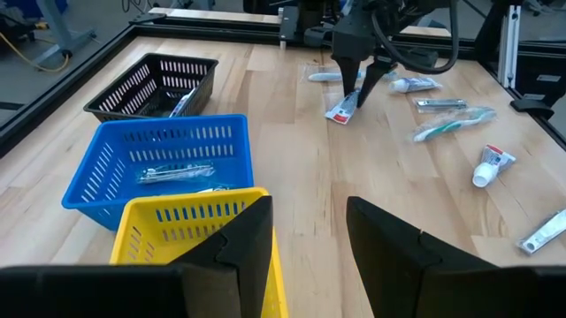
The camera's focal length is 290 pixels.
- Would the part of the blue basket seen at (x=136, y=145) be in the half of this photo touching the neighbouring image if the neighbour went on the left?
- Yes.
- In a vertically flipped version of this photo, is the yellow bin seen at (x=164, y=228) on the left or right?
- Left.
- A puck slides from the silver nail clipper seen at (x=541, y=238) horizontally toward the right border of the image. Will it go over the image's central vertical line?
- No.
